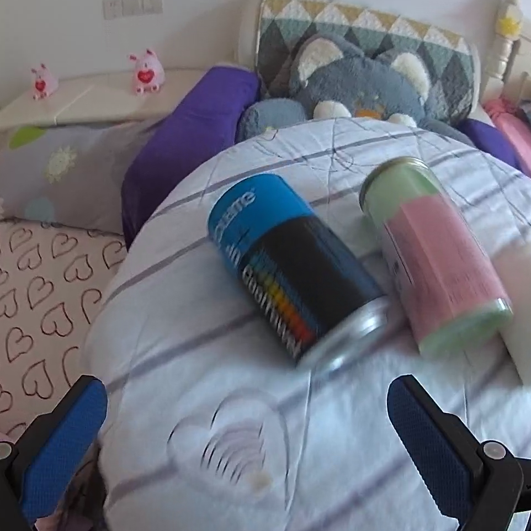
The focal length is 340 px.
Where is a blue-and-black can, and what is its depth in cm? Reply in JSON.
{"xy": [321, 302], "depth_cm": 15.8}
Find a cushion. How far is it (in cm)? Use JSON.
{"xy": [201, 127], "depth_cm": 64.1}
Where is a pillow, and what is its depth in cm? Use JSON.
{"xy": [60, 175], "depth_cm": 82.8}
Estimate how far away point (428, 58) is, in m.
0.729
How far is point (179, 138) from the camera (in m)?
0.608
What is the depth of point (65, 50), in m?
1.068
